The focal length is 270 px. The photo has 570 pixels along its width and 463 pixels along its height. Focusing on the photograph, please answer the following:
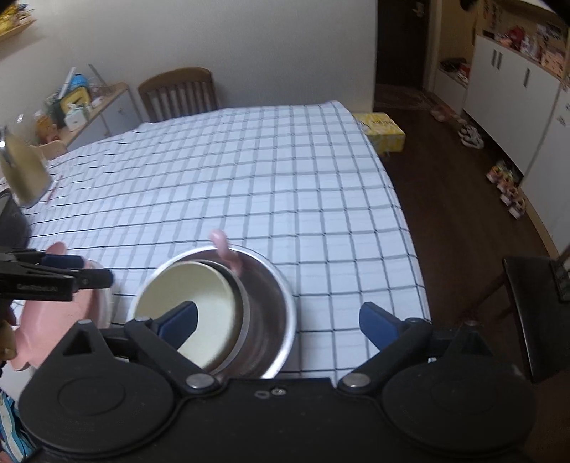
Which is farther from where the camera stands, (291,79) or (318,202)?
(291,79)

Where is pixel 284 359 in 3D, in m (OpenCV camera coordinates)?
(0.004, 0.111, 0.233)

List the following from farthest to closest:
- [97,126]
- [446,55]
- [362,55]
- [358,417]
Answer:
[446,55]
[362,55]
[97,126]
[358,417]

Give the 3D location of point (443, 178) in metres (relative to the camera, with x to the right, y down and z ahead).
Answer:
(1.102, -0.430, 1.504)

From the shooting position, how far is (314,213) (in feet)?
1.331

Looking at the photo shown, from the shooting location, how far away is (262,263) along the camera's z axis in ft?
0.954

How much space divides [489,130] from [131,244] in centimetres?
245.1

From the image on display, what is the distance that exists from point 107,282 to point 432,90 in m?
3.307

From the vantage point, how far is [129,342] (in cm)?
7.3

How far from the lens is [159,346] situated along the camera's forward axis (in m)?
0.070

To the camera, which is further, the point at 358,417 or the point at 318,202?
the point at 318,202

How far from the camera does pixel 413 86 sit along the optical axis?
7.986ft

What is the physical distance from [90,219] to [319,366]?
0.526 m

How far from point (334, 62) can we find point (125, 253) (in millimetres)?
1227

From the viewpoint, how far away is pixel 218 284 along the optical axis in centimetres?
22.9

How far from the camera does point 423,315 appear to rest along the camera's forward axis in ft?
0.937

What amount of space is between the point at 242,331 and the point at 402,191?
150.8cm

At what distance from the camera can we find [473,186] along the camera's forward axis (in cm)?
144.3

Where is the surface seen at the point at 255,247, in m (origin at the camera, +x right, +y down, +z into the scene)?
(-0.035, 0.007, 0.376)

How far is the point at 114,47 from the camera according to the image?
0.877 metres

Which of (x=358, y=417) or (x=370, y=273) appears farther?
(x=370, y=273)

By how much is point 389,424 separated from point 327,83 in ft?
4.607

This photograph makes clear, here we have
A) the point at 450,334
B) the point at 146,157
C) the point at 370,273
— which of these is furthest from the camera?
the point at 146,157
